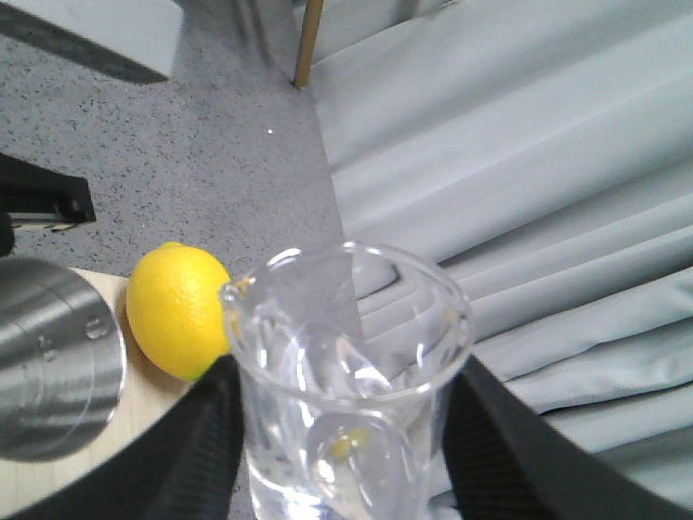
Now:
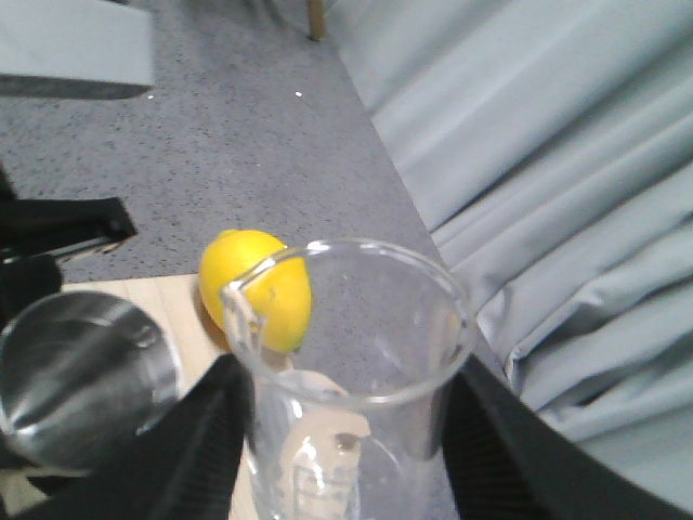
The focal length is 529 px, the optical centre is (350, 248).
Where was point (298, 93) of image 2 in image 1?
[269, 130]
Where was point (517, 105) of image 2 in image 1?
[467, 201]
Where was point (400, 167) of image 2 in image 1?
[347, 228]
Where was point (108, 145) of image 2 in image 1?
[70, 124]
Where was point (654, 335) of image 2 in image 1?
hidden
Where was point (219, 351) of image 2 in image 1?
[128, 364]
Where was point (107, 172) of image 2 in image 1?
[61, 150]
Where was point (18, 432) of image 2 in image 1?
out of view
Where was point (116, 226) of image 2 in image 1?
[75, 207]
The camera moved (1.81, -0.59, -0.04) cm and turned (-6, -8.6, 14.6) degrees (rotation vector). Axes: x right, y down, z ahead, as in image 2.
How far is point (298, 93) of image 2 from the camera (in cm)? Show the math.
Match in image 1: (269, 130)
Lens distortion: small
With the camera's turn undone = (269, 130) rotated by (6, 8.6, -14.6) degrees = (313, 88)
Disparity in x = 313 - 298 = 15 px
Pixels from centre = 313 - 350 = -37 px
Depth = (focal length * move right - pixels from centre * move ahead) / disparity = (529 * 1.81 - (-37) * (-0.04)) / 15 = (957.49 - 1.48) / 15 = 956.01 / 15 = 63.7 cm
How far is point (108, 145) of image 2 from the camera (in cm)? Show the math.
Match in image 1: (70, 124)
Lens distortion: small
With the camera's turn undone = (70, 124) rotated by (6, 8.6, -14.6) degrees = (132, 138)
Disparity in x = 132 - 108 = 24 px
Pixels from centre = 132 - 350 = -218 px
Depth = (focal length * move right - pixels from centre * move ahead) / disparity = (529 * 1.81 - (-218) * (-0.04)) / 24 = (957.49 - 8.72) / 24 = 948.77 / 24 = 39.5 cm
